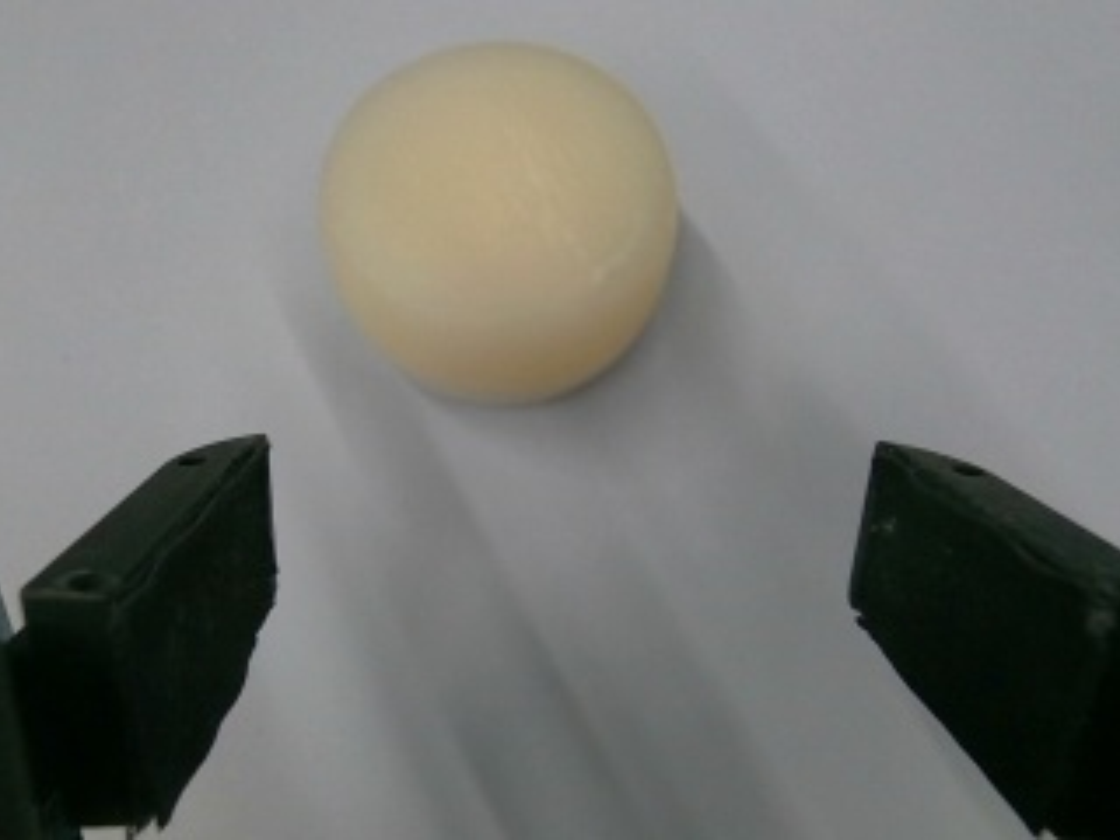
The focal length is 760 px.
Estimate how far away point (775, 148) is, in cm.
17.3
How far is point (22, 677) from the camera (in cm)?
6.2
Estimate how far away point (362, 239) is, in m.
0.13
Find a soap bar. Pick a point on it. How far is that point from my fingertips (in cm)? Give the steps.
Where the fingertips would meet: at (548, 463), depth: about 11.2 cm
Soap bar: at (502, 218), depth: about 12.8 cm
Ahead = object depth - fingertip depth = 12.8 - 11.2 = 1.6 cm
Right of the fingertips: about -0.7 cm
Down from the fingertips: about -4.0 cm
Straight-line distance = sqrt(ahead^2 + right^2 + down^2) = sqrt(1.6^2 + (-0.7)^2 + (-4.0)^2) = 4.4 cm
